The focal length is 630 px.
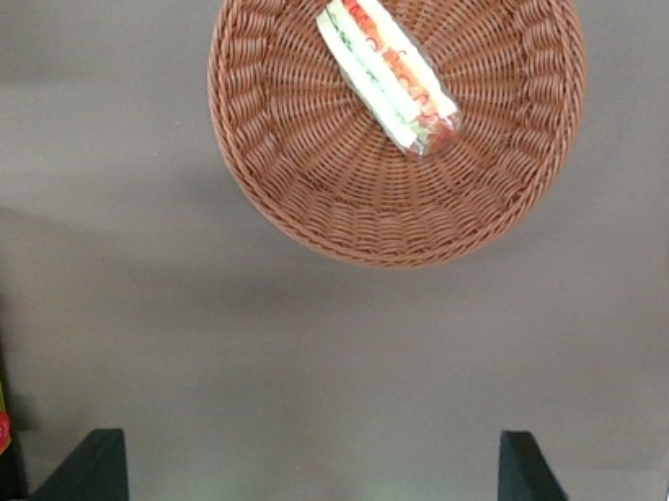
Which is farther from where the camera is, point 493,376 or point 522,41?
point 493,376

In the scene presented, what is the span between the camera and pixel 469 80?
519 mm

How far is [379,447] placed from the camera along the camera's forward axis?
0.66 metres

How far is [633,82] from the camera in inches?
20.70

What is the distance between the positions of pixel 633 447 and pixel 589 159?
0.32 m

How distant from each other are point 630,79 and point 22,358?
63.3 cm

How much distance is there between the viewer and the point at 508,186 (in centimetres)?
52.6

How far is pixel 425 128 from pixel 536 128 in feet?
0.47

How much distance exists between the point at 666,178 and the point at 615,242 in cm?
7.2

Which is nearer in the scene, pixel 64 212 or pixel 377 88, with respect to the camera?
pixel 377 88

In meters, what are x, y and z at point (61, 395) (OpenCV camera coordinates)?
(-0.278, 0.148, 0.662)

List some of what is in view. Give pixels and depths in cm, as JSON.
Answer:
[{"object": "sandwich", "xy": [387, 64], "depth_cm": 44.3}, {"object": "basket", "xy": [278, 178], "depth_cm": 54.1}]

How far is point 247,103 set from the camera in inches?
20.50

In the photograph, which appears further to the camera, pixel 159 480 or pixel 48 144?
pixel 159 480

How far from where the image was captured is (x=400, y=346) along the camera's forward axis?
0.62 m

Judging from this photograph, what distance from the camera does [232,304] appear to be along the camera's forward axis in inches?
24.28

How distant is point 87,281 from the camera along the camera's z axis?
617mm

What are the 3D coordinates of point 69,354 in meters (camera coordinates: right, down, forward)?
(-0.264, 0.104, 0.645)
